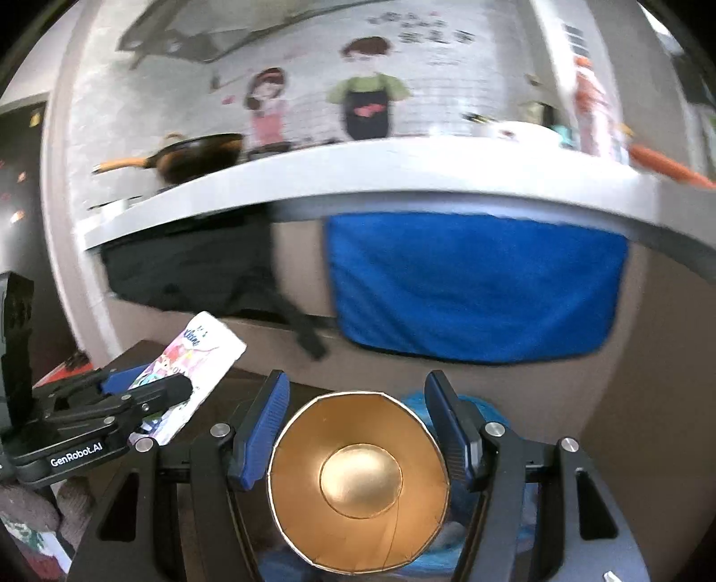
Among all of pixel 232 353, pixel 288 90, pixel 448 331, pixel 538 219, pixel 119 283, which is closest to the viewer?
pixel 232 353

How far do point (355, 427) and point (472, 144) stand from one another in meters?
0.251

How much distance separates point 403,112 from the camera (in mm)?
685

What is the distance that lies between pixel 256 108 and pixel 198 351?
104.0cm

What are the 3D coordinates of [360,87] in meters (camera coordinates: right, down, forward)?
(0.013, -0.685, 0.682)

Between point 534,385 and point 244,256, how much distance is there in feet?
1.468

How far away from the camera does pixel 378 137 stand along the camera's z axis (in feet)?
2.437

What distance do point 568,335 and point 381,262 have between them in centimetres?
24.9

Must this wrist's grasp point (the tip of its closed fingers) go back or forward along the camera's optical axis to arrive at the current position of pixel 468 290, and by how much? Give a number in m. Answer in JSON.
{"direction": "forward", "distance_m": 0.153}

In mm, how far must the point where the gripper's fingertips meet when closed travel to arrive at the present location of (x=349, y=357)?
262

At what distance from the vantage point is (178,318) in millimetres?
507

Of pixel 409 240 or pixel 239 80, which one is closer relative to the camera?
pixel 409 240

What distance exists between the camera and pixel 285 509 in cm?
7.9

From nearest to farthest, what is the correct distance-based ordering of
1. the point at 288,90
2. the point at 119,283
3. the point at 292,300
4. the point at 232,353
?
the point at 232,353, the point at 292,300, the point at 119,283, the point at 288,90

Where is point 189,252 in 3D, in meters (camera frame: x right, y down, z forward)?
(-0.283, -0.086, 0.401)

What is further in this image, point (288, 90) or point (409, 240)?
point (288, 90)

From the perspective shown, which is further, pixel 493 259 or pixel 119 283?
pixel 119 283

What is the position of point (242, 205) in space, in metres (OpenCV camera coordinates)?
(-0.146, -0.125, 0.315)

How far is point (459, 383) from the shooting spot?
346 millimetres

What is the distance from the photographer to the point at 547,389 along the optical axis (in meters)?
0.307

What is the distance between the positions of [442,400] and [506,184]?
0.730 ft

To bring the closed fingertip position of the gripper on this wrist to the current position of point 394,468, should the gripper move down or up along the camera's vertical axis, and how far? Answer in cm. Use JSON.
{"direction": "down", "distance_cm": 3.3}

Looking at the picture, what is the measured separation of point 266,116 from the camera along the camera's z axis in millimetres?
809

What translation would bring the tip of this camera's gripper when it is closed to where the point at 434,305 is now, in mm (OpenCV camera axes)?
(86, -34, 172)

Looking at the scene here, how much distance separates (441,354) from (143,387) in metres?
0.307

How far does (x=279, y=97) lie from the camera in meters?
0.763

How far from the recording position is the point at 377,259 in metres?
0.303
